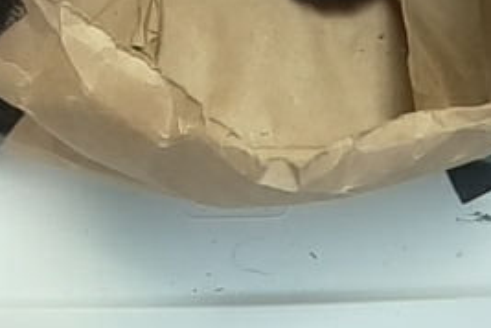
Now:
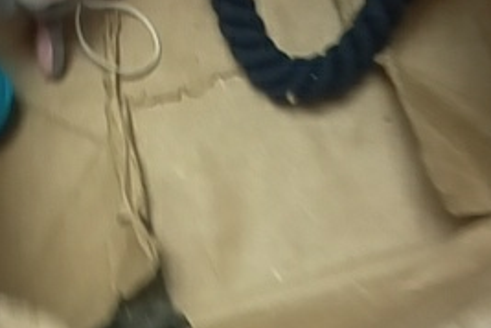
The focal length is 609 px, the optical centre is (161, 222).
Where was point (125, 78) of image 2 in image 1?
out of view
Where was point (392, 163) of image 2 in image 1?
[375, 73]
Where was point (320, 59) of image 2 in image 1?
out of view
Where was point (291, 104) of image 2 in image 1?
out of view
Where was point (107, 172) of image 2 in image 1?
[129, 8]
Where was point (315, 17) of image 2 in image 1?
out of view
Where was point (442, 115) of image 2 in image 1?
[427, 45]
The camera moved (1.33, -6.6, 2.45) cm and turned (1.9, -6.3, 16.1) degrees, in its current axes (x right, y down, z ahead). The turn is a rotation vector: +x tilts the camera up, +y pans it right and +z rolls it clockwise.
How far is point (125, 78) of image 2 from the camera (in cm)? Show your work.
In image 1: out of view, so can't triangulate
Estimated depth ≈ 26.7 cm
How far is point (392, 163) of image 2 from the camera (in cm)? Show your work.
In image 1: (375, 73)
Lens distortion: small
Corrected for the turn = (375, 73) rotated by (-1.9, 6.3, -16.1) degrees = (401, 24)
Shift in y = 24 − 163 = -139 px
Pixels from centre = 24 − 222 = -198 px
Depth = (focal length × move down − pixels from centre × move ahead) ÷ shift = (609 × (-6.6) − (-198) × 2.45) ÷ (-139) = (-4019.4 − (-485.1)) ÷ (-139) = -3534.3 ÷ (-139) = 25.4 cm
